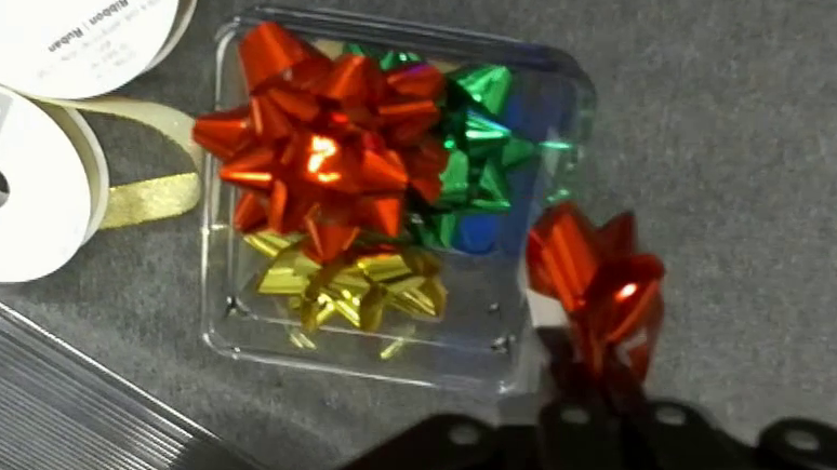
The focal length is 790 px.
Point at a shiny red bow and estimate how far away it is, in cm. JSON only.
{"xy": [326, 146], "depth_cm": 19.9}
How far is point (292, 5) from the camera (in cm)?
28.9
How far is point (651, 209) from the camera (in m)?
0.320
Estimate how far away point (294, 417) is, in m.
0.370
